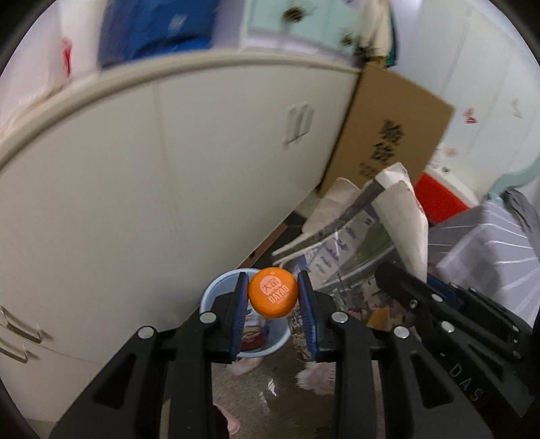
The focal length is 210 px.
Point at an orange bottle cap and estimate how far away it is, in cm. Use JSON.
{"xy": [272, 296], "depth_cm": 11.1}
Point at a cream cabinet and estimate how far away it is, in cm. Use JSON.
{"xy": [135, 176], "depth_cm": 22.0}
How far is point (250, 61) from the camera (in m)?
0.255
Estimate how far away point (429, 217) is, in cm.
117.1
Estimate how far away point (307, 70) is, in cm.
39.2
